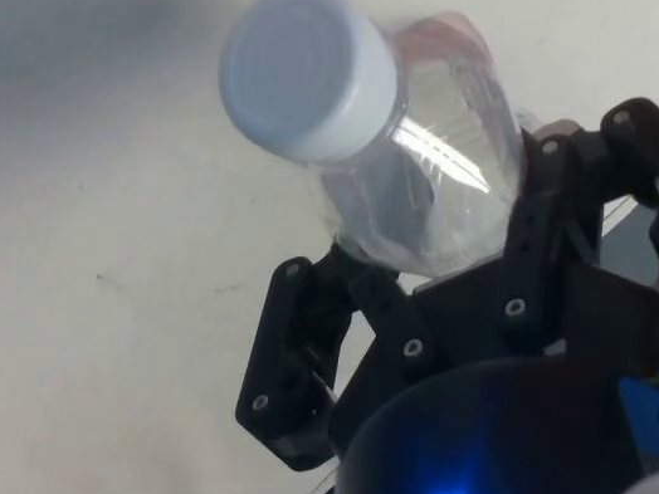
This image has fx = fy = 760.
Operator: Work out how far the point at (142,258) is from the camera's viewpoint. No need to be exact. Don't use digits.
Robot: thirty-eight centimetres
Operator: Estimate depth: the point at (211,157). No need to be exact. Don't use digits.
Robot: thirty-five centimetres
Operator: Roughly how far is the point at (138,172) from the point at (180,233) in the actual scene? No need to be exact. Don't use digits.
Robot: five centimetres
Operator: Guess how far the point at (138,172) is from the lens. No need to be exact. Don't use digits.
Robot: thirty-four centimetres
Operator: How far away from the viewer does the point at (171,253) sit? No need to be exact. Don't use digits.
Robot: thirty-eight centimetres
